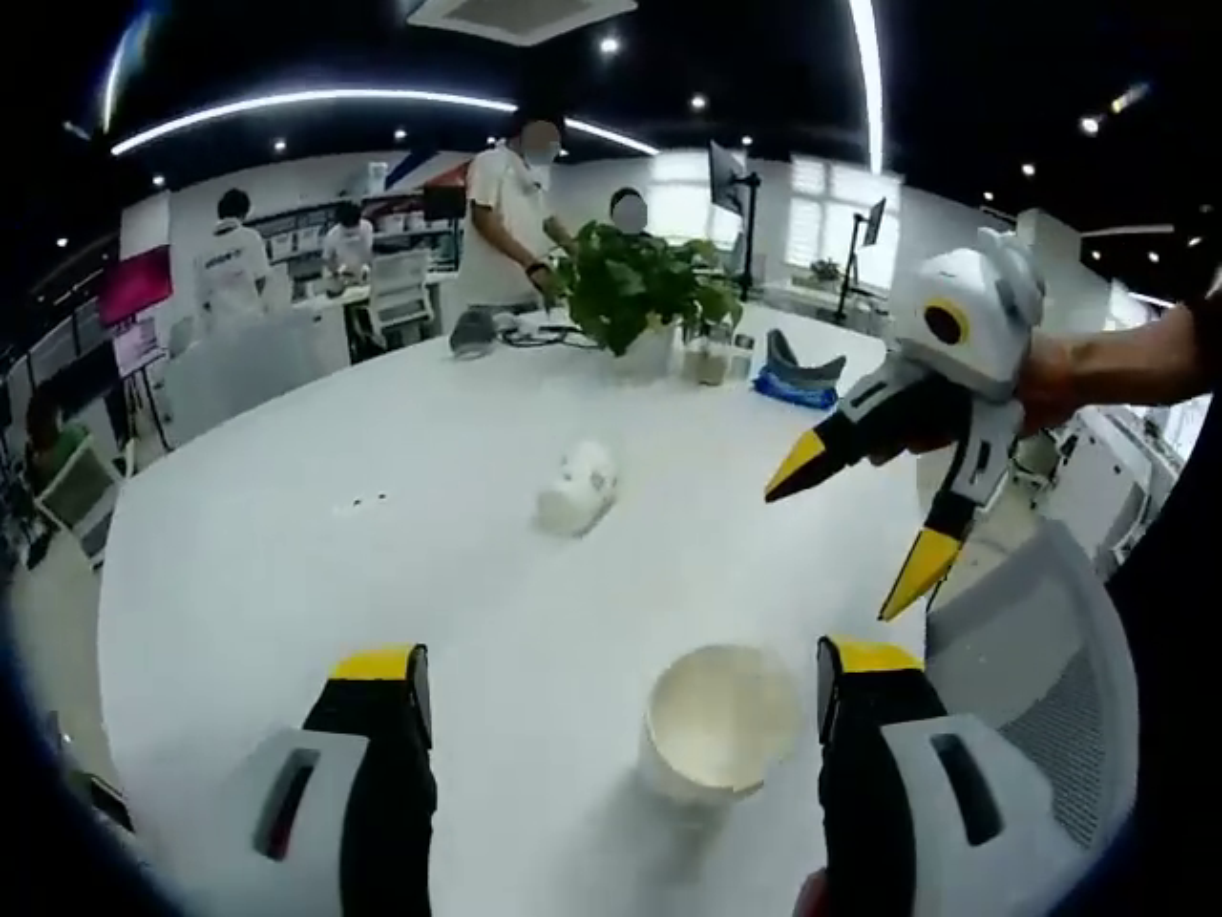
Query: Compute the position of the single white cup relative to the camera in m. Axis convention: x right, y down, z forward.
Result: (-0.042, 0.030, 0.385)
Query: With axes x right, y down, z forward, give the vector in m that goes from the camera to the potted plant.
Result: (0.033, -0.294, 0.658)
